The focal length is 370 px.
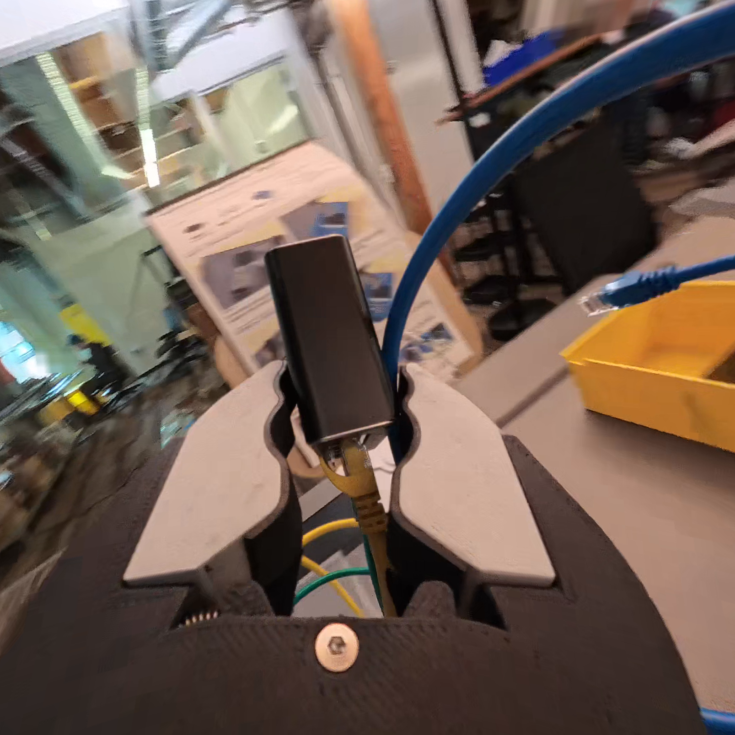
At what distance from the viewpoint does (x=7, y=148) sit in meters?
3.421

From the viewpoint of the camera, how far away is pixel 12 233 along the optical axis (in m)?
4.729

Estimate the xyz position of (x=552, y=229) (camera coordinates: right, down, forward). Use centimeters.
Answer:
(48.3, -35.5, 103.1)

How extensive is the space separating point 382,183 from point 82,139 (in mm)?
3353

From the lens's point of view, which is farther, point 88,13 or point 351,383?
point 88,13

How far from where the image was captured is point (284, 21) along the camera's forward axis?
11.737 ft

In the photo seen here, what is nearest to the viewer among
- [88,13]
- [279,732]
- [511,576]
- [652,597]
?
[279,732]

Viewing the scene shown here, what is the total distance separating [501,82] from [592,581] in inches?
108.54

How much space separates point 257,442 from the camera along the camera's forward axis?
88 millimetres

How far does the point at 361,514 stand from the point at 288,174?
56.4 centimetres

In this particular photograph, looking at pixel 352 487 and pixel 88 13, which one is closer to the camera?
pixel 352 487

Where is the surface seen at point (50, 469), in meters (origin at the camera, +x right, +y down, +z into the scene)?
(-3.134, 1.025, 3.392)

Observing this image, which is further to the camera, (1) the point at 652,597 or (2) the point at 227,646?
(1) the point at 652,597

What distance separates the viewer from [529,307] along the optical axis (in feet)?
7.566

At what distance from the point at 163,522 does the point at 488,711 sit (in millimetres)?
61

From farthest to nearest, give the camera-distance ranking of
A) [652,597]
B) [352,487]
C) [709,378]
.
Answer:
[709,378] → [652,597] → [352,487]

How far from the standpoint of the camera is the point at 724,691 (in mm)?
270

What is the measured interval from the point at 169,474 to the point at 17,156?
528.3cm

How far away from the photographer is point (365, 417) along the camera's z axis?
4.02 inches

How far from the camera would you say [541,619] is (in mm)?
55

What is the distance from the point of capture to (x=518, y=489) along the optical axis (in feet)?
0.256

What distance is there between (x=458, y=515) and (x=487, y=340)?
2413 mm

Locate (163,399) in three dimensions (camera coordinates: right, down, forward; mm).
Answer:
(-2672, 451, 4647)
